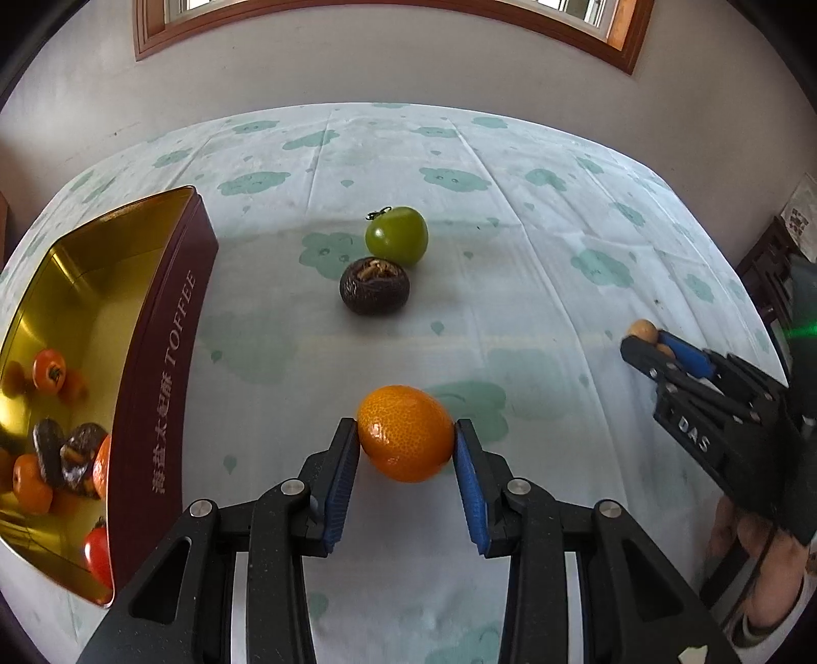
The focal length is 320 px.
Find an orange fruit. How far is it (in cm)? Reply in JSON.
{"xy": [405, 433], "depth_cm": 10.5}
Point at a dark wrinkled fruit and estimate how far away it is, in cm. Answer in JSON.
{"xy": [374, 285], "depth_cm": 15.3}
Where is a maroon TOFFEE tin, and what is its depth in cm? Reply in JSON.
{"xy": [169, 387], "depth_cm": 11.5}
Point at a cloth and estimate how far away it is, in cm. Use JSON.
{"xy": [536, 285], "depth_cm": 19.3}
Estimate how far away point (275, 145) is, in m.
0.272
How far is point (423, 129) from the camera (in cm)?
32.0
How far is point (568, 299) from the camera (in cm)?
19.1
